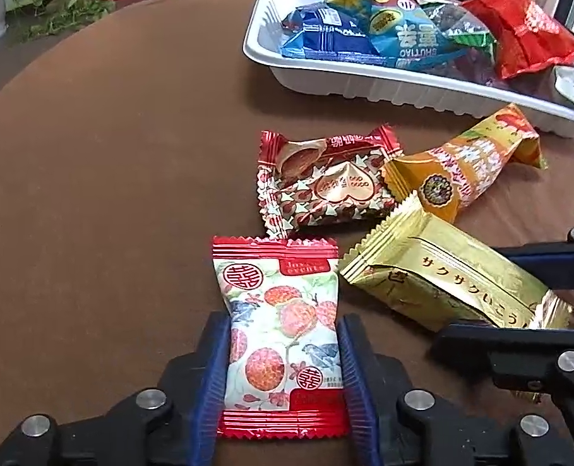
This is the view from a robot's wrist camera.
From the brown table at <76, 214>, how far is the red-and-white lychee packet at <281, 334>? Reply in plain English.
Straight line: 11.2cm.

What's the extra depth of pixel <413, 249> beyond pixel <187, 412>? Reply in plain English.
5.5cm farther.

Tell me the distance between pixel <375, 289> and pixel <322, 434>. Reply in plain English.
roughly 5.3cm

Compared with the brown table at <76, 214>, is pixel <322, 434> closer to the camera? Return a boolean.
True

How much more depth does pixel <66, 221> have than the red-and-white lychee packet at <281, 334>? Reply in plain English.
Depth difference is 3.9cm.

